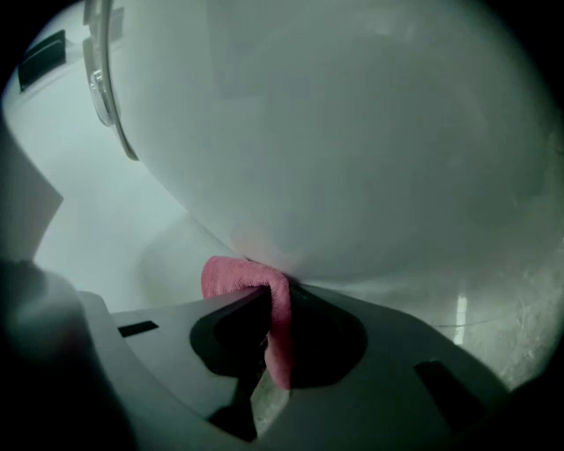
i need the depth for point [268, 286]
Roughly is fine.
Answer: Approx. 0.10 m.
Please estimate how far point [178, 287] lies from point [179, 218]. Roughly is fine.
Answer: Approx. 0.12 m.
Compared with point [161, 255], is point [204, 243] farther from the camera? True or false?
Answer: True.
